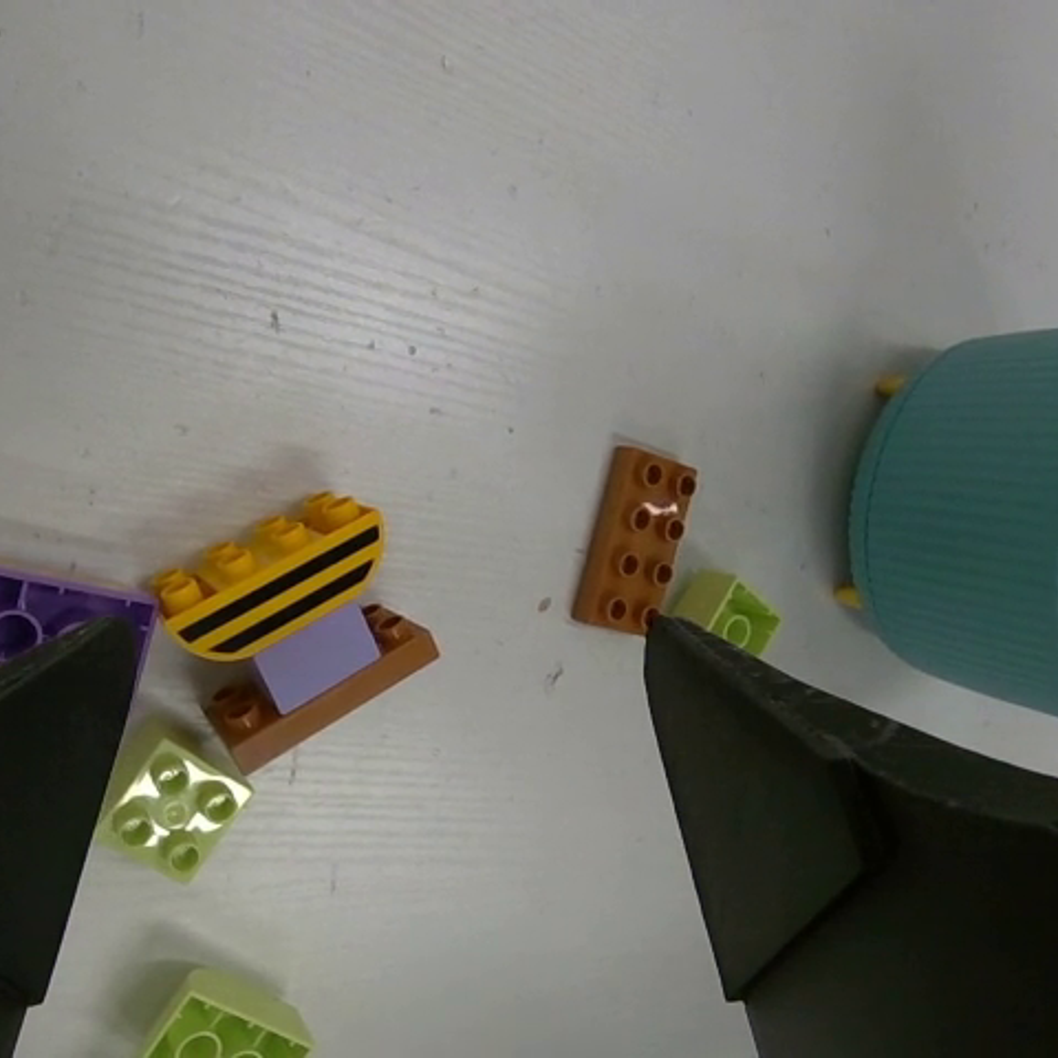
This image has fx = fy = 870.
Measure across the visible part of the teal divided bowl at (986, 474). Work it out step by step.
Real size ~ 12.9 cm
Edge pixels: (981, 340), (981, 691)
Size in pixels = 691 - 340 = 351 px
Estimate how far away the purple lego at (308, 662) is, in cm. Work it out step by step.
Real size ~ 3.1 cm
Edge pixels: (266, 686), (368, 630)
Size in pixels = sqrt((368 - 266)**2 + (686 - 630)**2) = 116 px
Distance = focal length * real size / size in pixels = 870 * 3.1 / 116 = 23.2 cm
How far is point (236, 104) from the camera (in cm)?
23.1
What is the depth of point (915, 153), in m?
0.351
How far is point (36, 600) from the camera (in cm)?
20.8
